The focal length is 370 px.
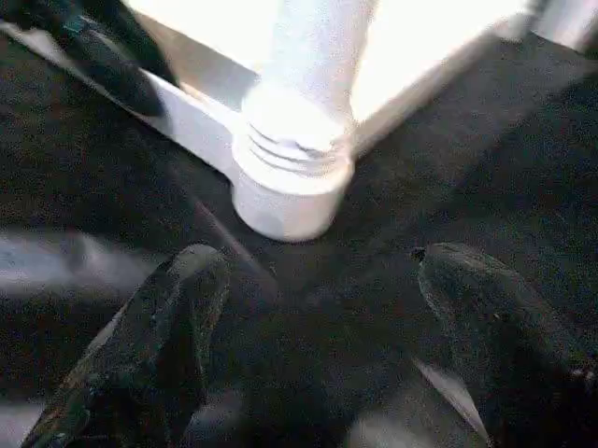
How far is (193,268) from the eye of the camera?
80mm

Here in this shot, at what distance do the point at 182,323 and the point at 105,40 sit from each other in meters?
0.203

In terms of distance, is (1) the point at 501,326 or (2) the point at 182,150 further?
(2) the point at 182,150

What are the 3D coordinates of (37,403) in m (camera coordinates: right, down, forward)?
(-0.101, 0.069, 0.141)

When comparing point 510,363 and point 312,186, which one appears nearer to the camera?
point 510,363

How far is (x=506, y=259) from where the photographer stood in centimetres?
24.7

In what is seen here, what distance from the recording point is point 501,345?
7.6 centimetres

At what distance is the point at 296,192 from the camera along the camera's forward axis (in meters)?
0.191

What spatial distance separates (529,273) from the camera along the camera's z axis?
0.242 m

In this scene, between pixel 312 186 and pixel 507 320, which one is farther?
pixel 312 186

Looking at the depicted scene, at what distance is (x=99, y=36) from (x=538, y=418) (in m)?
0.254

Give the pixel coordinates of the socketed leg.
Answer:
[299, 150]

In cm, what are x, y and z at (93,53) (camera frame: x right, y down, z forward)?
(-11.7, -9.9, 20.8)

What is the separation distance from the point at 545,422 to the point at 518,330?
1.6cm

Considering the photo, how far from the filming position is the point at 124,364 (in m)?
0.057

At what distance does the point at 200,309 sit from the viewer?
79mm

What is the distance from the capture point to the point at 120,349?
0.060 metres
